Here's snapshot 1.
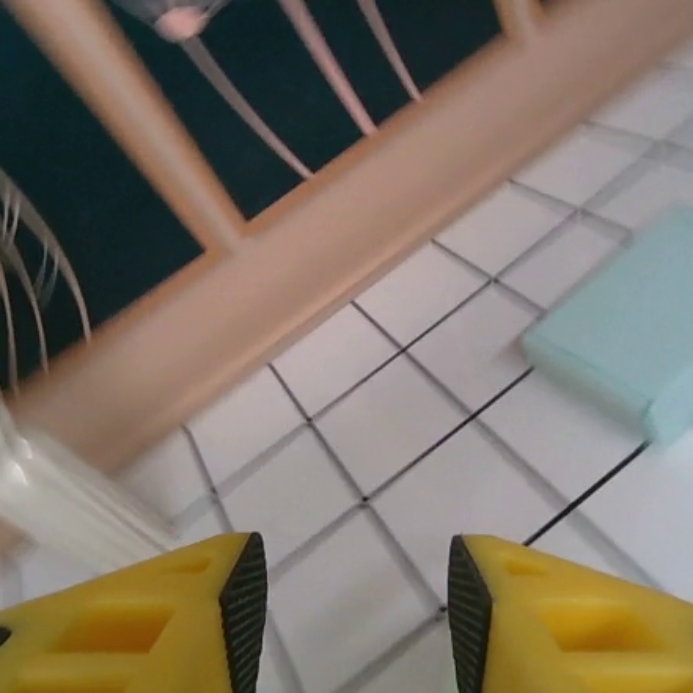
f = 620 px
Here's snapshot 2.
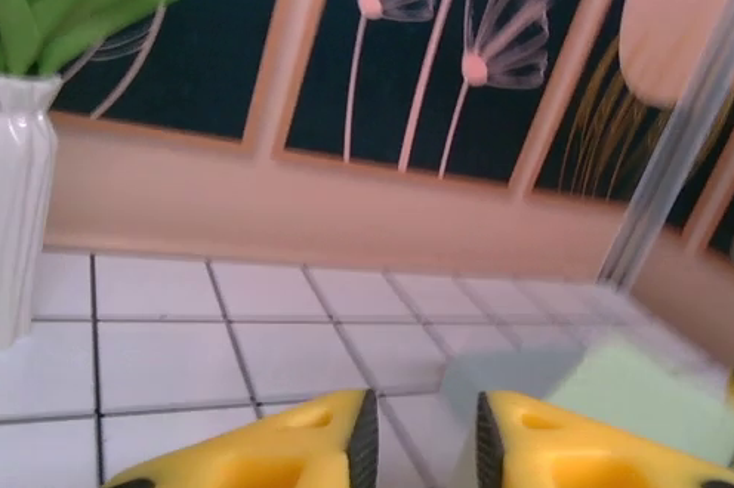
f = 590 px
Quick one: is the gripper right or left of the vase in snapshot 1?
Right
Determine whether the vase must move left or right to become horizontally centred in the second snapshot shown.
Right
